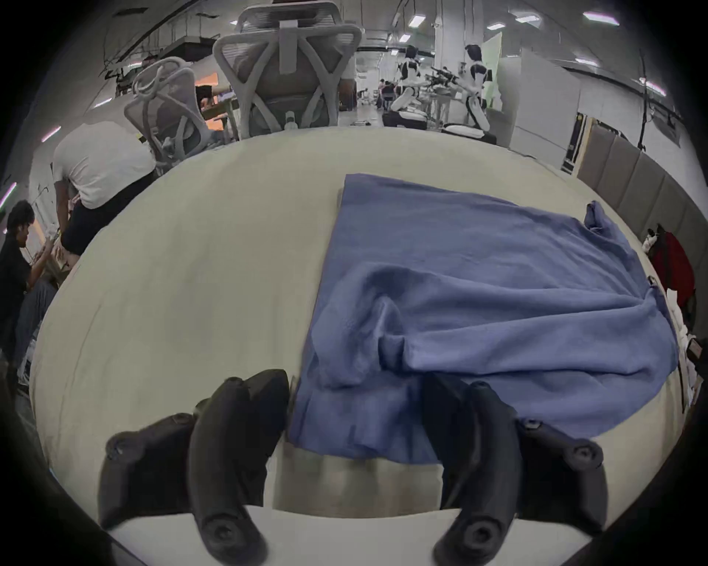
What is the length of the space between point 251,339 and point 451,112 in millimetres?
4019

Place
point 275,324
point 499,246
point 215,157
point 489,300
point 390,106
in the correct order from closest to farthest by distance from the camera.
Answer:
1. point 275,324
2. point 489,300
3. point 499,246
4. point 215,157
5. point 390,106

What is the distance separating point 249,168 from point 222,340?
0.38 m

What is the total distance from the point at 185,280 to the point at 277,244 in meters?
0.10

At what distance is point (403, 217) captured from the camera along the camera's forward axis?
8.72 inches

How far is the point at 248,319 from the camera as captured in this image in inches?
5.24

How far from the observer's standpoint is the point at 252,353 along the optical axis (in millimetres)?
127

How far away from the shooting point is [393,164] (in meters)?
0.33

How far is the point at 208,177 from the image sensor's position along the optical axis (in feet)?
1.22

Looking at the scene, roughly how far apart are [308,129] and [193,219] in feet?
2.08

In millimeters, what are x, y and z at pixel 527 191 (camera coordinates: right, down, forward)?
(339, -181, 294)

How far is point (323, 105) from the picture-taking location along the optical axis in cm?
69.2

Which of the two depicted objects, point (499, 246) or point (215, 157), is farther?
point (215, 157)

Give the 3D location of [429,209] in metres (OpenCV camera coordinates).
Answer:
(0.087, -0.087, 0.228)

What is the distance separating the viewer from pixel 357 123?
10.314 ft

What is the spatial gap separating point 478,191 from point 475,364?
25.9 centimetres

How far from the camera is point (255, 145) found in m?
0.53

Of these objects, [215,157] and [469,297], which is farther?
[215,157]

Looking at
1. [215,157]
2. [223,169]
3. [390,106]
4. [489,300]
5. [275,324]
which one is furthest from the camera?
[390,106]

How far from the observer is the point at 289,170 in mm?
323

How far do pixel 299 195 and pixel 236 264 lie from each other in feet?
0.42

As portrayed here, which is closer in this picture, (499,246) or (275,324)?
(275,324)

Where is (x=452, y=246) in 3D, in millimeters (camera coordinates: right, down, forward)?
(99, -37, 196)
